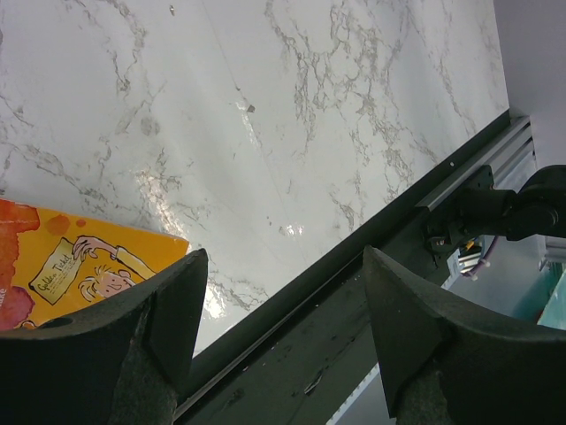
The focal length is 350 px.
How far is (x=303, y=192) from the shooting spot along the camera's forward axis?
0.325 m

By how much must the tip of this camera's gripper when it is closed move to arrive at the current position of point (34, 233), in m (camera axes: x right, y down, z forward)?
(-0.132, -0.008, 0.032)

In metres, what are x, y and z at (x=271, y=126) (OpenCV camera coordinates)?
(-0.014, -0.076, 0.301)

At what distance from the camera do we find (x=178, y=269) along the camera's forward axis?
11.5 cm

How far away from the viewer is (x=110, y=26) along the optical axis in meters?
0.222

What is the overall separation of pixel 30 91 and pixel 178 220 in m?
0.117

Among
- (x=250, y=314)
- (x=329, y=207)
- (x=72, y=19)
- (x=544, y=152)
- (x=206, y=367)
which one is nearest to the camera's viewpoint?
(x=72, y=19)

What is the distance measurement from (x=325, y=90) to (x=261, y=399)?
291 millimetres

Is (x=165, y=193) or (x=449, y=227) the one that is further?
(x=449, y=227)

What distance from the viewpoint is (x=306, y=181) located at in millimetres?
327

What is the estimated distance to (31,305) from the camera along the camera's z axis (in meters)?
0.186

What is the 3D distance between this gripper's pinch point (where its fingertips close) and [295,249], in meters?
0.174

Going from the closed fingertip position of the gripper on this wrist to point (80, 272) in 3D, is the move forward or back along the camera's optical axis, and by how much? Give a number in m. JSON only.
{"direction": "forward", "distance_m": 0.048}

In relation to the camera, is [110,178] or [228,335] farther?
[228,335]

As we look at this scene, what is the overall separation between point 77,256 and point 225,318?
126 millimetres

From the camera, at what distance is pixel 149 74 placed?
0.780ft

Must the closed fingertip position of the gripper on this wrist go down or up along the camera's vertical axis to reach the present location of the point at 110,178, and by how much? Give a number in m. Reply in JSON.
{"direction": "up", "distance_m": 0.042}

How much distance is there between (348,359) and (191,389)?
0.550 ft

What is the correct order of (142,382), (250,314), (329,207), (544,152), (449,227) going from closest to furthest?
(142,382) → (250,314) → (329,207) → (449,227) → (544,152)

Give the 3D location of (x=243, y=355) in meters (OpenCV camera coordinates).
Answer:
(-0.039, 0.123, 0.301)

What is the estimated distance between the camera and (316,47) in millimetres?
328

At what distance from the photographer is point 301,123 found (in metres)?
0.320

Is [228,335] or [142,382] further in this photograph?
[228,335]

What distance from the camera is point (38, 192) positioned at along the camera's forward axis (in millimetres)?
203

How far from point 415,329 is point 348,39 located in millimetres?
339

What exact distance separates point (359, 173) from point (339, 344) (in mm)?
179

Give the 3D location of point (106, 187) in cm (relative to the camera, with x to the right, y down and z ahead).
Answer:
(-11.9, -1.7, 22.5)
